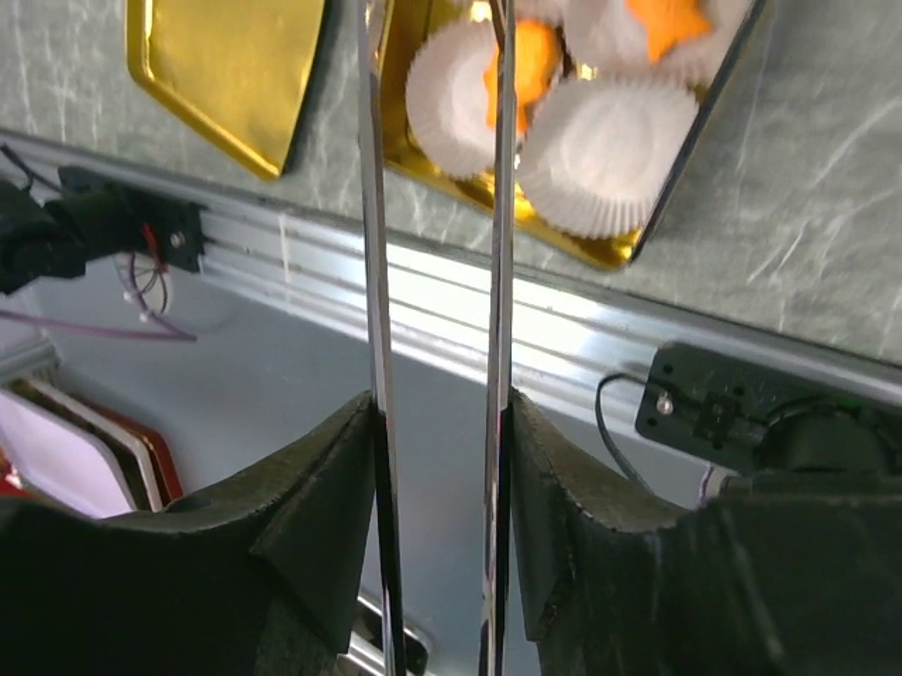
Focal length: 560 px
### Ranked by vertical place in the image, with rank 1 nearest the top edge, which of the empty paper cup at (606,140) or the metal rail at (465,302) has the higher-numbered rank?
the metal rail

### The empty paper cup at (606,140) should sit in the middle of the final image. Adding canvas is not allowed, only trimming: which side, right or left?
left

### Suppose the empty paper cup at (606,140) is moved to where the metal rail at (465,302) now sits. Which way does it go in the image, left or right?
left

